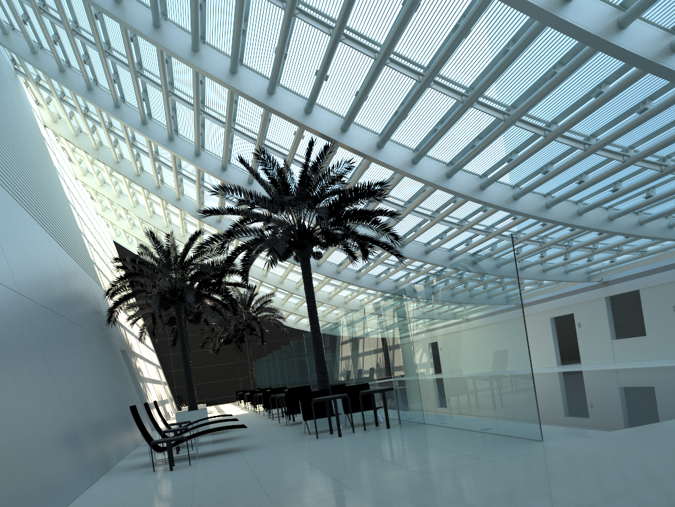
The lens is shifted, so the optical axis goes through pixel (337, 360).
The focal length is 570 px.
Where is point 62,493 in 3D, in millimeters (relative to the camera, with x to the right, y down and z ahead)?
(-3610, 1744, 7557)

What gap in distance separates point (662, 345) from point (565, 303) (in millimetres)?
5487

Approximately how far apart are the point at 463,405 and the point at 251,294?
24.3 meters

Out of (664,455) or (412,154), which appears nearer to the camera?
(664,455)

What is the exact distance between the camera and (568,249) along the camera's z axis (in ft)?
61.7

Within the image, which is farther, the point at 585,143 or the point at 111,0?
the point at 111,0

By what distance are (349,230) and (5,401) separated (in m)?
8.36

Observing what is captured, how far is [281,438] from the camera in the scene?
12284 millimetres

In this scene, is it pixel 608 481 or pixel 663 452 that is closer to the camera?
pixel 608 481

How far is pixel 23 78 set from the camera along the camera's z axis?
2217 centimetres

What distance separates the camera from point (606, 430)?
25.1ft

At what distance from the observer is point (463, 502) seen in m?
4.83

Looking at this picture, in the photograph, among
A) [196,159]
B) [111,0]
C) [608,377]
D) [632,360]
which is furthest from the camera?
[632,360]

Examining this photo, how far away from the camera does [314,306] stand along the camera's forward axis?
14.1 metres

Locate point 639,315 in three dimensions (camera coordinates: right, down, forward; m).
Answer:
(13.12, -1.97, 25.00)

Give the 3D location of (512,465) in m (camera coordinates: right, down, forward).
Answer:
(1.84, 1.10, 6.03)

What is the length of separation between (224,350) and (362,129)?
31197mm

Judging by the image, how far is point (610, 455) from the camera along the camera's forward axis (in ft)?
19.2

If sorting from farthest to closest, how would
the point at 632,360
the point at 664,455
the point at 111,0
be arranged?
the point at 632,360 → the point at 111,0 → the point at 664,455

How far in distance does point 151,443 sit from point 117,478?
769 mm

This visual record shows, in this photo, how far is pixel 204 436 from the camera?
15.8 metres

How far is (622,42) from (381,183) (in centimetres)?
604

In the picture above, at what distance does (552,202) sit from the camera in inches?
585
